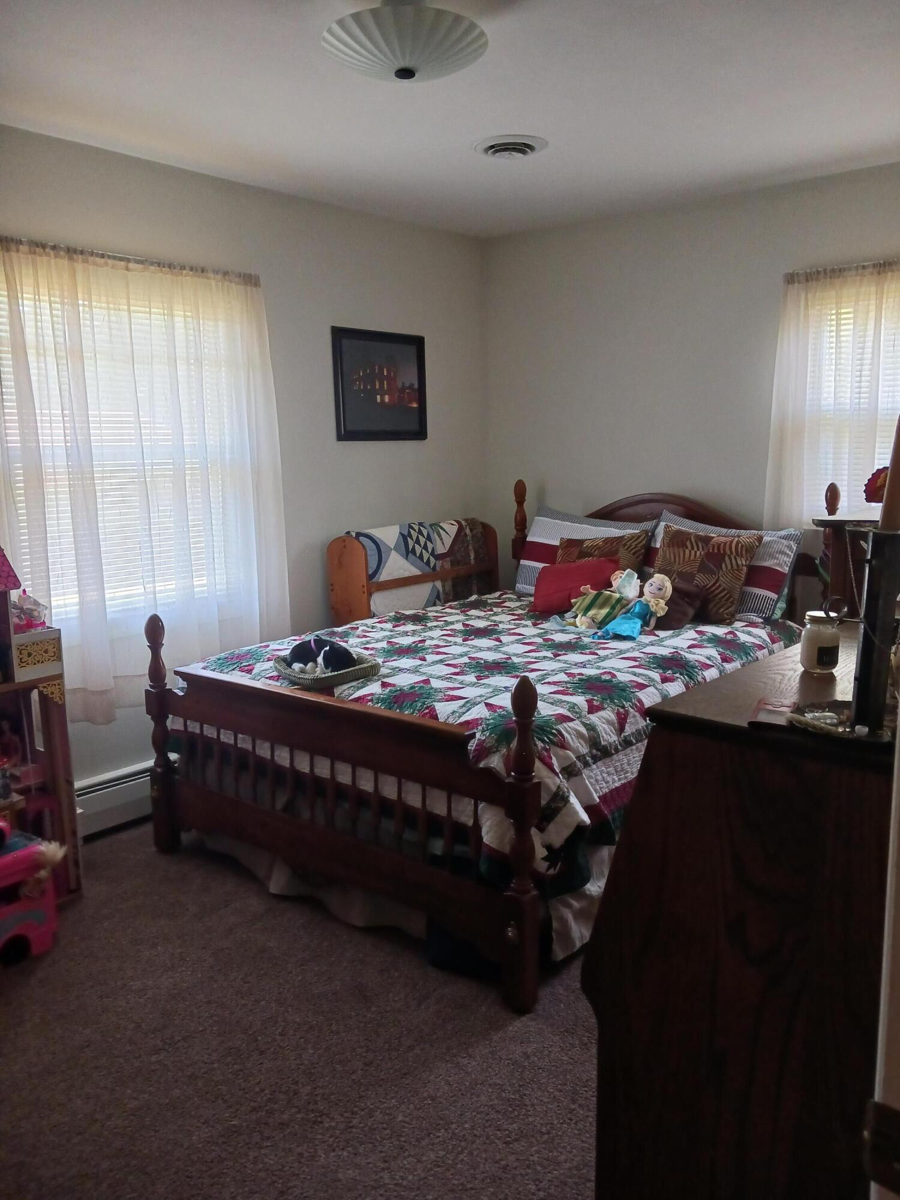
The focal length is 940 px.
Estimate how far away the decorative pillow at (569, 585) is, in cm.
391.8
